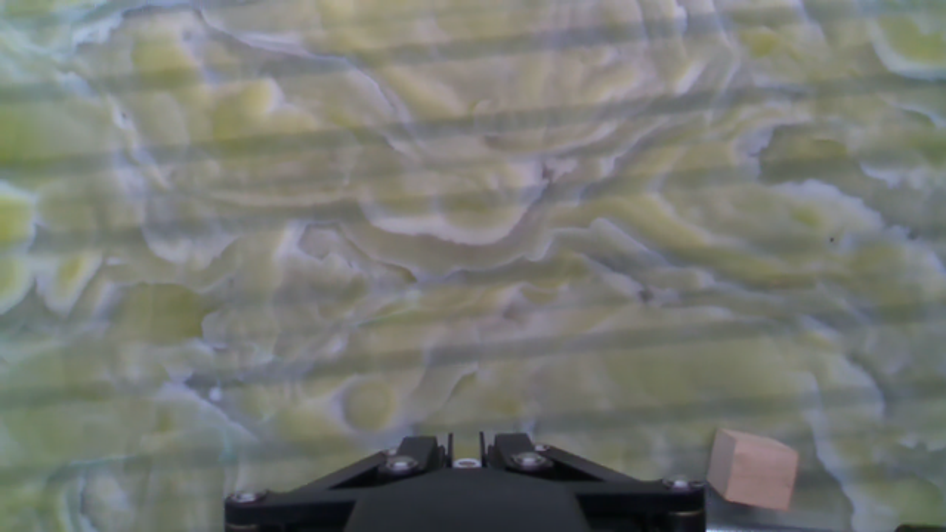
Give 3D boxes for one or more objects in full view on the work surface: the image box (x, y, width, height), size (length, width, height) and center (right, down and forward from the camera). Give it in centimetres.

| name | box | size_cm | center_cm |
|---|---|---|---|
| wooden cube | [707, 430, 91, 80] | [3.4, 3.1, 2.9] | [13.3, 9.6, 32.6] |

